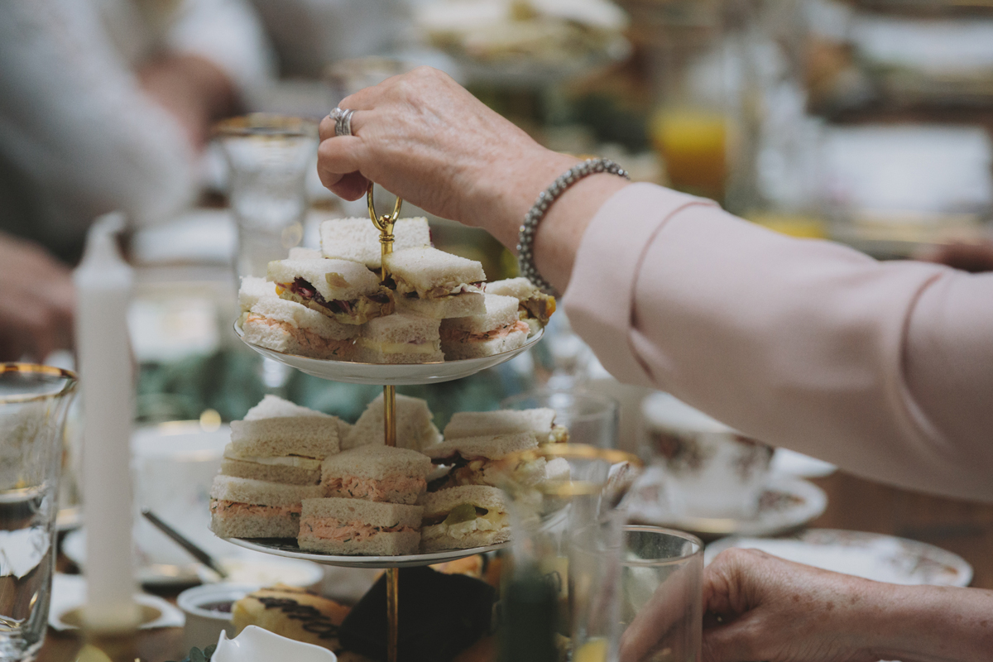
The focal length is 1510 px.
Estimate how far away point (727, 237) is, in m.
0.767
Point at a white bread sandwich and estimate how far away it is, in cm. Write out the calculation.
Position in the image: (333, 288)
Opposite edges: (267, 271), (392, 304)
Apparent size = sqrt((392 - 267)**2 + (304 - 271)**2) = 129 px
Actual size ~ 6.9 cm
Distance = focal length * actual size / apparent size = 1510 * 6.9 / 129 = 80.8 cm
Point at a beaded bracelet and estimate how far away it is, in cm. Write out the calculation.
Position in the image: (543, 208)
Opposite edges: (518, 268), (592, 159)
Apparent size = sqrt((592 - 518)**2 + (268 - 159)**2) = 132 px
Actual size ~ 7.0 cm
Distance = focal length * actual size / apparent size = 1510 * 7.0 / 132 = 80.1 cm
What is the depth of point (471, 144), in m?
0.812
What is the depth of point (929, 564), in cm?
107.4
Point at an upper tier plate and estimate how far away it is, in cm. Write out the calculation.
Position in the image: (389, 369)
Opposite edges: (234, 331), (532, 345)
Apparent size = sqrt((532 - 234)**2 + (345 - 331)**2) = 298 px
Actual size ~ 15.6 cm
Distance = focal length * actual size / apparent size = 1510 * 15.6 / 298 = 79.0 cm
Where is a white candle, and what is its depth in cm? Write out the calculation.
Position in the image: (106, 426)
Opposite edges: (100, 218), (112, 628)
Apparent size = sqrt((112 - 100)**2 + (628 - 218)**2) = 410 px
Actual size ~ 26.4 cm
Distance = focal length * actual size / apparent size = 1510 * 26.4 / 410 = 97.2 cm
